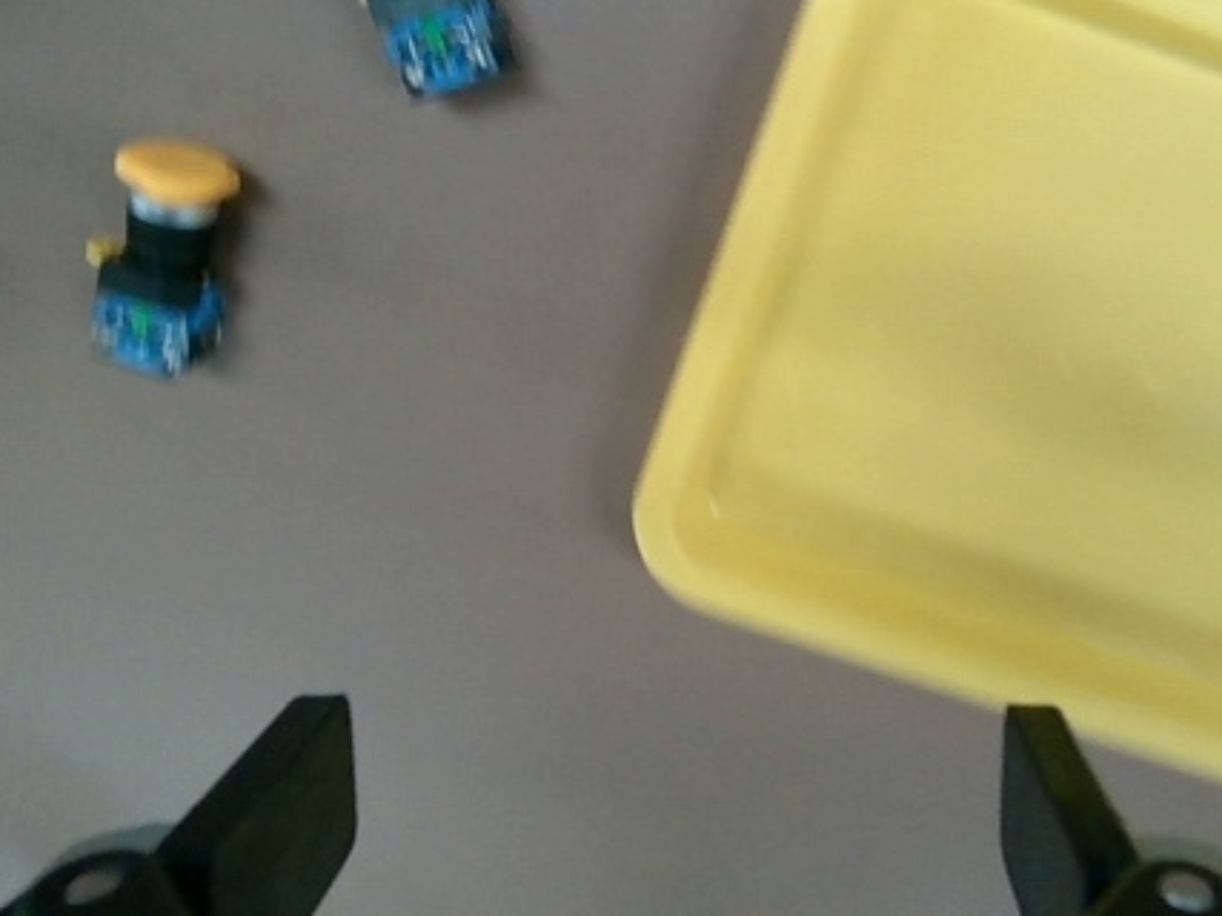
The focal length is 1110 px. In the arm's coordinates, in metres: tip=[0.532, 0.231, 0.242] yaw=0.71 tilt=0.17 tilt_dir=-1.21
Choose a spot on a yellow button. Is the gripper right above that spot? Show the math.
Yellow button: pixel (173, 173)
Going straight down, the gripper lands at: (764, 310)
Error right in the picture ~ -0.205 m
Error up in the picture ~ 0.051 m
Picture right, in the arm's axes = (cos(yaw), sin(yaw)) = (cos(0.71), sin(0.71)) = (0.758, 0.652)
Picture up, in the arm's axes = (-sin(yaw), cos(yaw)) = (-0.652, 0.758)
Move = error right * picture right + error up * picture up = -0.205 * (0.758, 0.652) + 0.051 * (-0.652, 0.758) = (-0.189, -0.095) m
Goal = tip + move = (0.532, 0.231) + (-0.189, -0.095) = (0.343, 0.136) m
Length of the move = sqrt((-0.189)**2 + (-0.095)**2) = 0.212 m
Lined up (within 0.02 m)? 0.212 >= 0.02, so no
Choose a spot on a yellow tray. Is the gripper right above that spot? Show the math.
Yellow tray: pixel (1177, 364)
Going straight down, the gripper lands at: (764, 310)
Error right in the picture ~ 0.151 m
Error up in the picture ~ -0.023 m
Picture right, in the arm's axes = (cos(yaw), sin(yaw)) = (cos(0.71), sin(0.71)) = (0.758, 0.652)
Picture up, in the arm's axes = (-sin(yaw), cos(yaw)) = (-0.652, 0.758)
Move = error right * picture right + error up * picture up = 0.151 * (0.758, 0.652) + (-0.023) * (-0.652, 0.758) = (0.129, 0.081) m
Goal = tip + move = (0.532, 0.231) + (0.129, 0.081) = (0.661, 0.312) m
Length of the move = sqrt(0.129**2 + 0.081**2) = 0.152 m
Lined up (within 0.02 m)? 0.152 >= 0.02, so no
